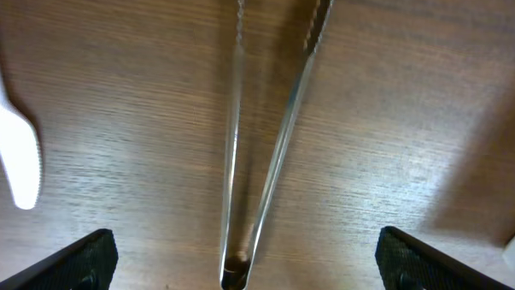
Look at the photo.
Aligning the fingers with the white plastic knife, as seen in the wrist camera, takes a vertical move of 11mm up.
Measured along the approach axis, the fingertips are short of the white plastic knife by 80mm.
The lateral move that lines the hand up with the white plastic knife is 141mm to the left.
